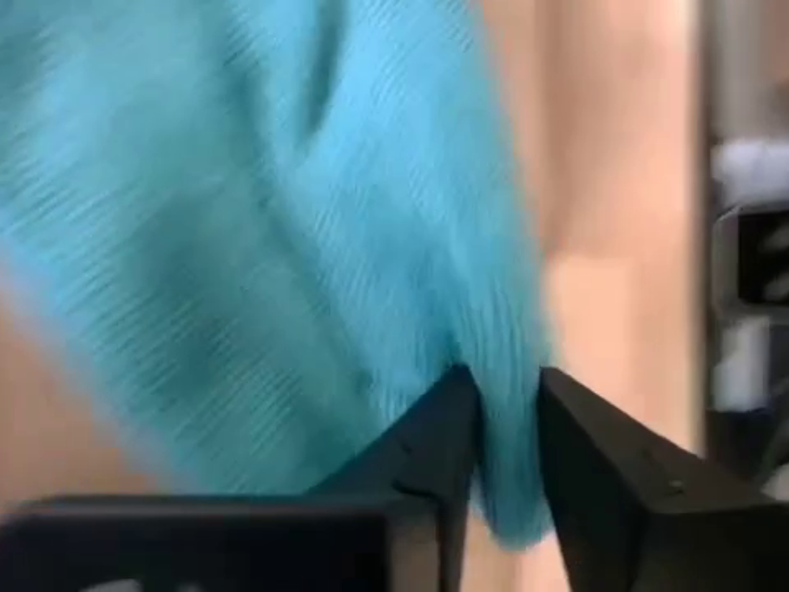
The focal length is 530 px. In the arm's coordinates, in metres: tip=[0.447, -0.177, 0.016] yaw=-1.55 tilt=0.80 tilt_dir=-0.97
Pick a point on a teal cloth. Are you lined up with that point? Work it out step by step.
Teal cloth: at (493, 356)
Going straight down, the gripper lands at: (428, 383)
Error right in the image ≈ -0.009 m (as if seen from straight overhead; perspective puts the point's pixel right of the landing spot)
Error up in the image ≈ 0.008 m
Image right, in the arm's axes = (cos(yaw), sin(yaw)) = (cos(-1.55), sin(-1.55)) = (0.021, -1.000)
Image up, in the arm's axes = (-sin(yaw), cos(yaw)) = (1.000, 0.021)
Move = error right × image right + error up × image up = -0.009 × (0.021, -1.000) + 0.008 × (1.000, 0.021) = (0.008, 0.009) m
Target = tip + move = (0.447, -0.177) + (0.008, 0.009) = (0.455, -0.168) m
Length of the move = √(0.008² + 0.009²) = 0.012 m
Lined up (within 0.02 m)? 0.012 < 0.02, so yes
